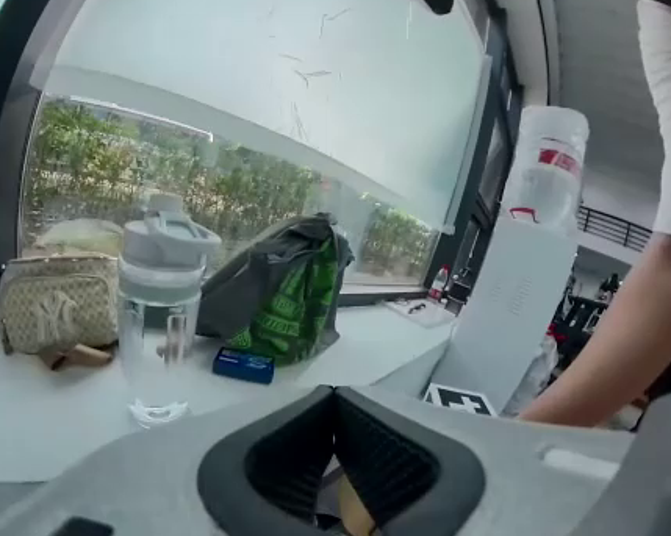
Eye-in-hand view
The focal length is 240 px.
> Report the point-to-point distance between the green-and-black bag at [287, 288] and the small blue box at [243, 364]. [inches]
5.4 inches
> Tell me how far into the scene the small blue box at [243, 364] sits, measured from the camera. [inches]
12.8 inches
> If I'm looking through this camera, how far away is the green-and-black bag at [287, 288], in inches?
14.9 inches
> how far is the surface at [272, 178] from the surface at [341, 196] in real life
[inches]
10.3 inches
